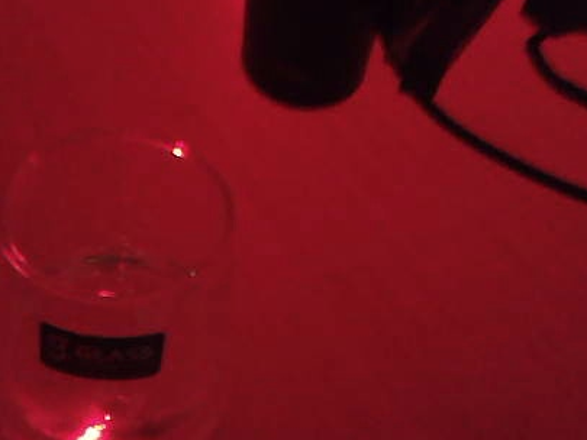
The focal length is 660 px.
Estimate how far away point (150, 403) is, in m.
0.175
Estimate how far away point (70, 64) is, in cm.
56.2
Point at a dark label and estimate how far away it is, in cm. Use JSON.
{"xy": [74, 353], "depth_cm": 15.5}
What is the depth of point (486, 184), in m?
0.538
